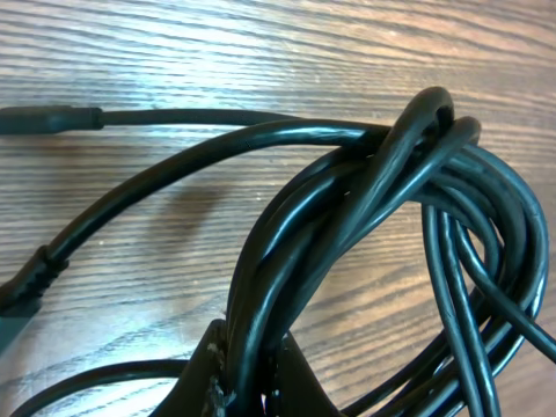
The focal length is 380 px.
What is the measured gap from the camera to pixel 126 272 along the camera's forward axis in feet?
0.50

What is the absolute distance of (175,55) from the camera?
0.15 metres

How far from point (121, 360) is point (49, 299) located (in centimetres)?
4.0

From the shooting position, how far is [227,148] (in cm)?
8.4

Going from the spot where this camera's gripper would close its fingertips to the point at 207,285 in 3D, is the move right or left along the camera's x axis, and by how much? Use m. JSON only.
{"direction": "left", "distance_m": 0.025}

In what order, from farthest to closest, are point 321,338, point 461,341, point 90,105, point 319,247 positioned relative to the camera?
point 321,338, point 90,105, point 461,341, point 319,247

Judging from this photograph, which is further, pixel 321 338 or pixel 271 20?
pixel 321 338

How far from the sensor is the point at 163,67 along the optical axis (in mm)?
149

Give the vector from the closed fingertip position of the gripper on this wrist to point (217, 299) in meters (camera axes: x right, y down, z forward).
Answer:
(-0.021, 0.007, 0.074)

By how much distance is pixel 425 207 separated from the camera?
0.10m

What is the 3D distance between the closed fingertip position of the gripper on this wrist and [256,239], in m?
0.03

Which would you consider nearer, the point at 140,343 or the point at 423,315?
the point at 140,343

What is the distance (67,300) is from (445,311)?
137 mm

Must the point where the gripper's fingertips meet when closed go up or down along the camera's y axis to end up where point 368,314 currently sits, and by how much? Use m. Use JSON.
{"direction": "down", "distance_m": 0.023}

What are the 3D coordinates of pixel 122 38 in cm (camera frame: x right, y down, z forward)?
(-6.0, -6.6, 14.2)

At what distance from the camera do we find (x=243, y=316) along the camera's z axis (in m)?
0.07

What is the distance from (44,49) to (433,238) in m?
0.15

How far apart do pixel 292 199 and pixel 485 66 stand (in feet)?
0.63

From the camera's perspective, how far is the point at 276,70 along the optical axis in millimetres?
168

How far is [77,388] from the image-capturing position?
149 millimetres

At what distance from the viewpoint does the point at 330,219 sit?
78mm

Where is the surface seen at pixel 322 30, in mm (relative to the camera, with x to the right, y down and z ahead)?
(20, -82, 174)

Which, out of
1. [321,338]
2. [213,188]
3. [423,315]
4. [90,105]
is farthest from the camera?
[423,315]

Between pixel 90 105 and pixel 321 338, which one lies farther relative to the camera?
pixel 321 338

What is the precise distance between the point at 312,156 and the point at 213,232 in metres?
0.06

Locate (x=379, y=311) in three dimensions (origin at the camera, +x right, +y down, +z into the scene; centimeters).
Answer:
(5.4, 5.5, 20.6)

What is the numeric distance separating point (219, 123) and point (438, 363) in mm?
118
